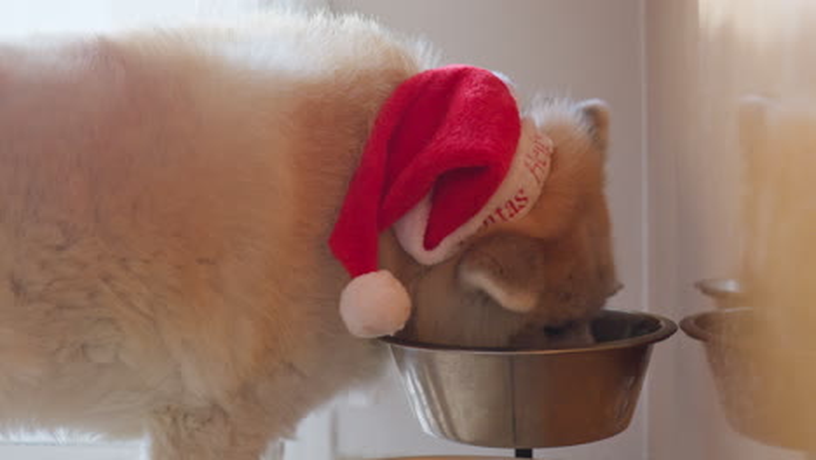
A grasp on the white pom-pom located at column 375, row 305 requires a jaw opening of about 6 cm.
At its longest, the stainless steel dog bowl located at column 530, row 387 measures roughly 22 cm.
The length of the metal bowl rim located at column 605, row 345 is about 26 cm.
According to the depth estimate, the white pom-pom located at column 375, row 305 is 110 cm from the camera.
